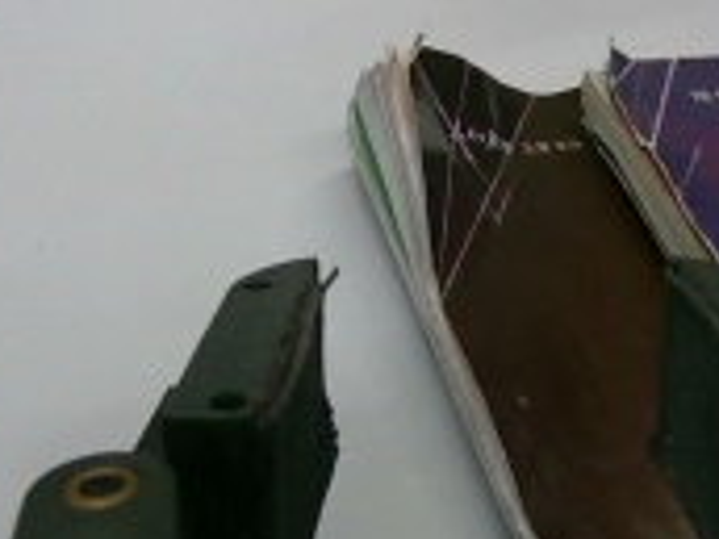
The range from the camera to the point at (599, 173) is 0.179 meters.
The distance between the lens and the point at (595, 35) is 0.230 meters.
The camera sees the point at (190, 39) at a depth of 0.246 meters.
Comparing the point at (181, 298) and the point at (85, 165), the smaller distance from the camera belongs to the point at (181, 298).
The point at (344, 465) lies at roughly 0.144 meters from the camera.
